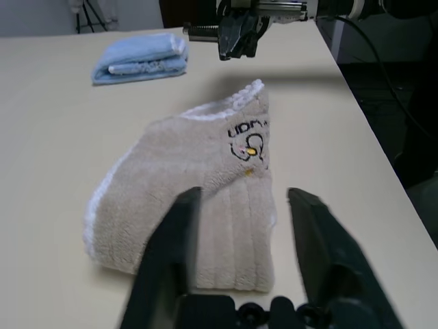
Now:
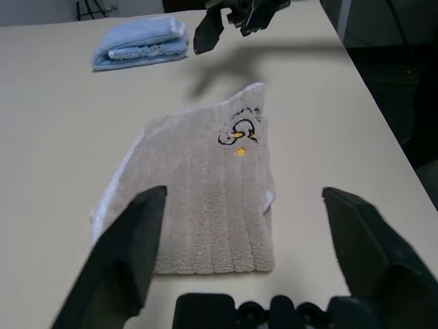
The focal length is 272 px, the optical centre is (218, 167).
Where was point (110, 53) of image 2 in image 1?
[110, 68]
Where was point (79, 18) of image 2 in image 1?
[78, 29]
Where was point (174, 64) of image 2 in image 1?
[173, 79]
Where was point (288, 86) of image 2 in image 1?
[285, 104]
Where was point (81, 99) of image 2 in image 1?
[81, 113]
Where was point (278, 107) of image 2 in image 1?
[276, 125]
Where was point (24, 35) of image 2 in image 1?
[24, 48]
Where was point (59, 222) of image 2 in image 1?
[57, 239]
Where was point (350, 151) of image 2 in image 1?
[345, 170]
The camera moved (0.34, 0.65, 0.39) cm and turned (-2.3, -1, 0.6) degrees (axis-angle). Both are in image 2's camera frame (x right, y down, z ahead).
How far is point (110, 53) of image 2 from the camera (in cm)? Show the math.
In image 1: (110, 68)
Lens distortion: small
Corrected for the turn = (110, 68) rotated by (2.3, 1, -0.6) degrees = (113, 57)
Parallax in y = 57 - 53 = 4 px, too small to triangulate
Depth ≈ 45.0 cm
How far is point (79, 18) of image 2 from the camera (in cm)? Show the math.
In image 1: (78, 29)
Lens distortion: small
Corrected for the turn = (78, 29) rotated by (2.3, 1, -0.6) degrees = (80, 18)
Parallax in x = 80 - 79 = 1 px, too small to triangulate
Depth ≈ 203.1 cm
